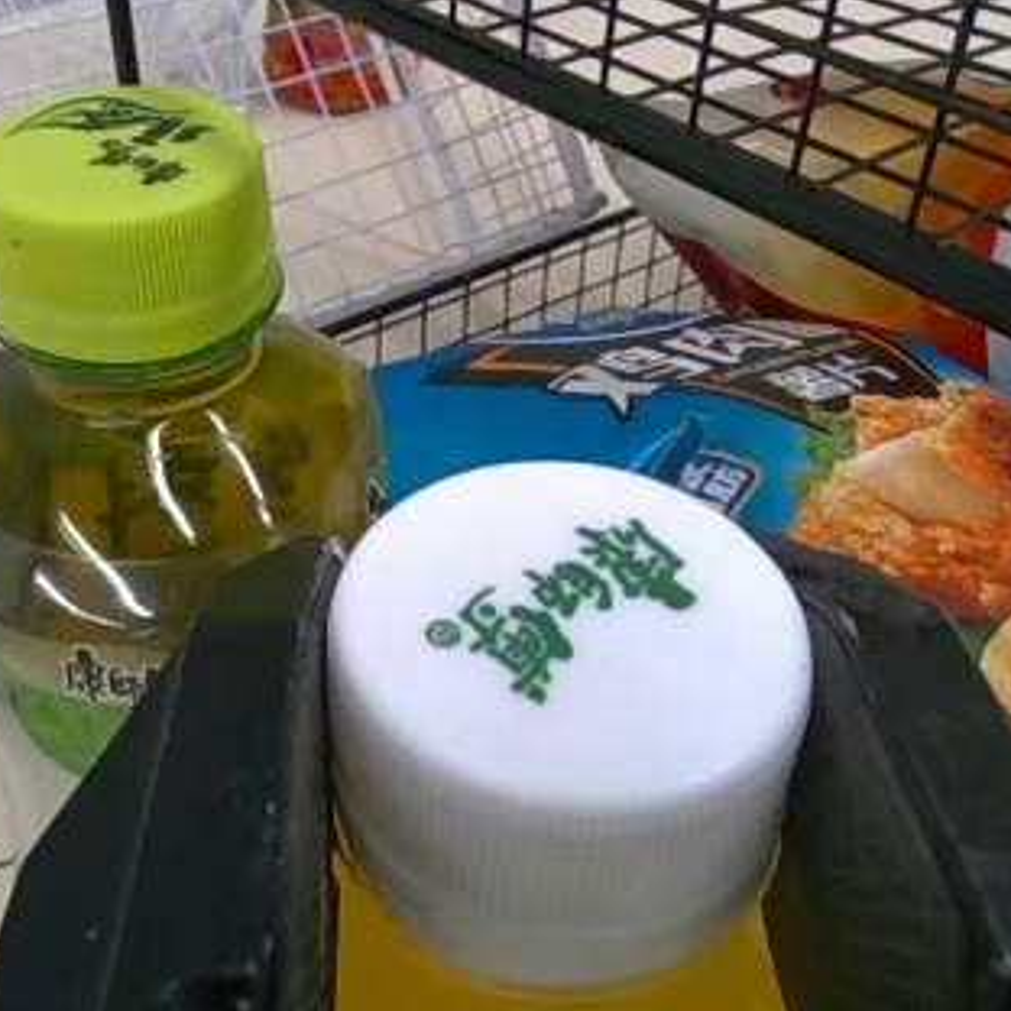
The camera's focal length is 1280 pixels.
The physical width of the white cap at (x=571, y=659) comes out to 2.8 centimetres.
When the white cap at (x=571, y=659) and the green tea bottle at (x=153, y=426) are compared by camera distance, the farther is the green tea bottle.
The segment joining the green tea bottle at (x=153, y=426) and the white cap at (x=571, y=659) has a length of 7.4 centimetres.
